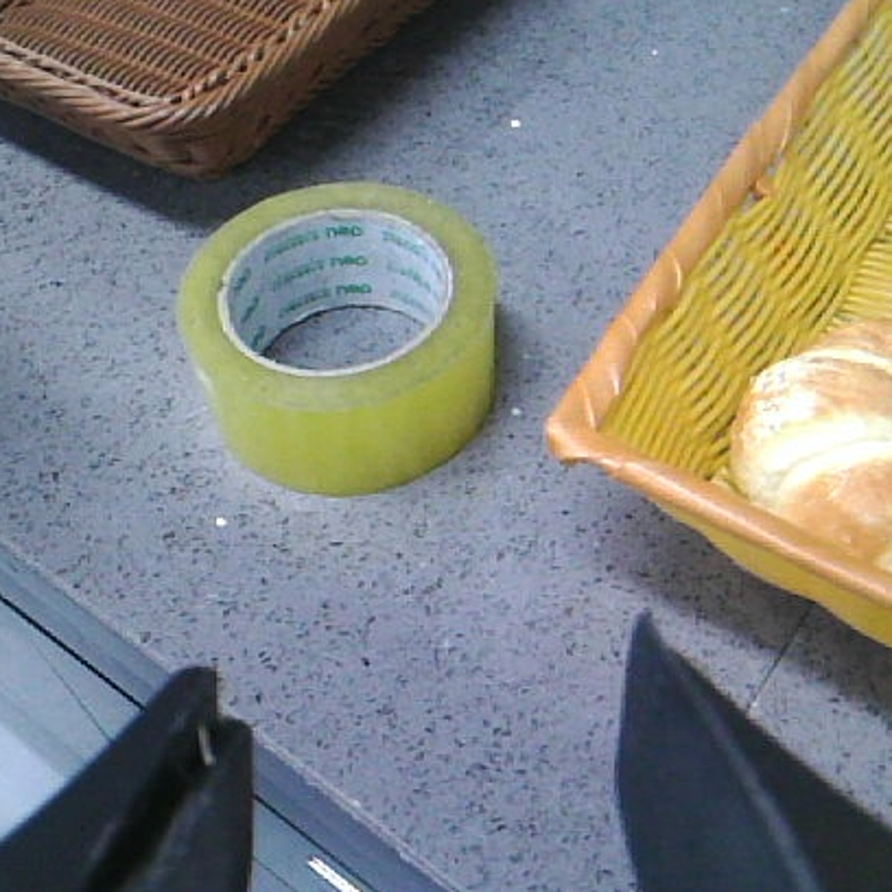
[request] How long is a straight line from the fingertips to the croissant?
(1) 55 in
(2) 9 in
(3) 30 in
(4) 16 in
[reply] (2) 9 in
